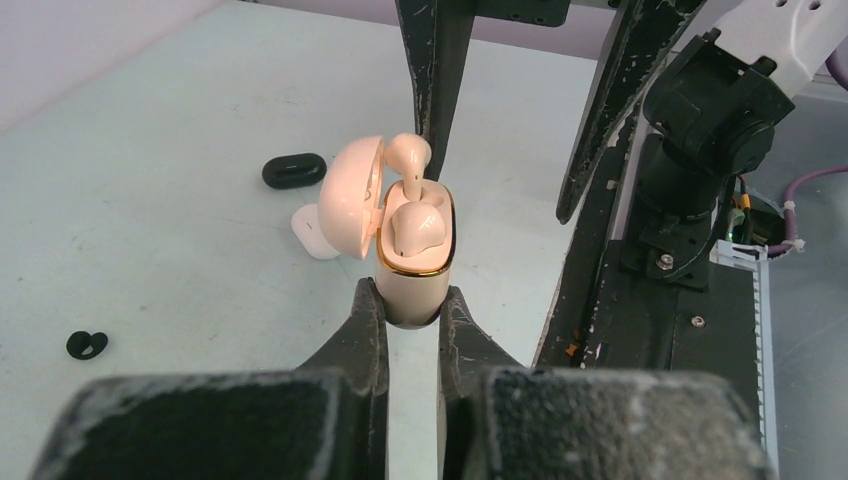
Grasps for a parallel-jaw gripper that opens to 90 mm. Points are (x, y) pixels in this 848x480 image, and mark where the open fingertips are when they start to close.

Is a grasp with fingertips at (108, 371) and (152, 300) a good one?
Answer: No

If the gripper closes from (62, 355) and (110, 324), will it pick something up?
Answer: Yes

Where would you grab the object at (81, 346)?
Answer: [[63, 369], [114, 322]]

